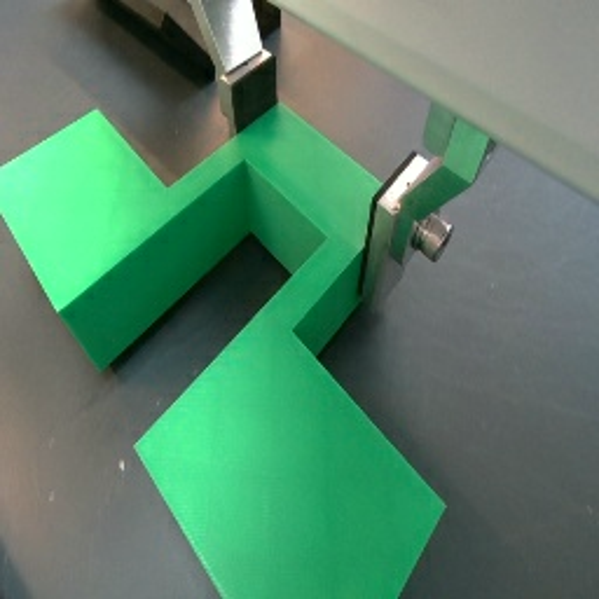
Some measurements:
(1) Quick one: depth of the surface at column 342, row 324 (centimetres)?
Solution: Looking through the camera, the surface at column 342, row 324 is about 14.8 centimetres away.
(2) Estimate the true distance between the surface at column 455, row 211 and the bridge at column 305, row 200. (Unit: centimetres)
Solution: The surface at column 455, row 211 and the bridge at column 305, row 200 are 7.6 centimetres apart.
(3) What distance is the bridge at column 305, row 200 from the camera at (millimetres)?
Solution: The bridge at column 305, row 200 is at a depth of 147 millimetres.
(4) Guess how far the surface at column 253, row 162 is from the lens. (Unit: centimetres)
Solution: The camera sees the surface at column 253, row 162 at a depth of 15.7 centimetres.
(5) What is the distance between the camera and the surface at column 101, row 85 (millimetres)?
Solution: Relative to the camera, the surface at column 101, row 85 sits at a depth of 209 millimetres.
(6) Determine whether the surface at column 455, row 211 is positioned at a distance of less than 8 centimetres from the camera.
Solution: No.
